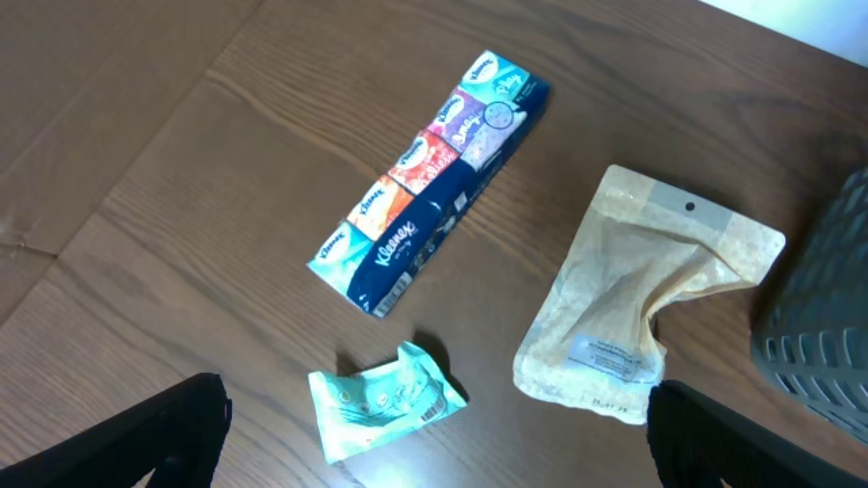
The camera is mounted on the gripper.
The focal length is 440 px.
- If someone named the wrong side of the blue tissue pack near (369, 263) for the beige pouch near (665, 250) from the camera's view, which side would the error say: right or left?
= left
- To correct an aim that landed on the teal packet near (377, 404) when the beige pouch near (665, 250) was the target, which way in the image should it move, right or left?
= right
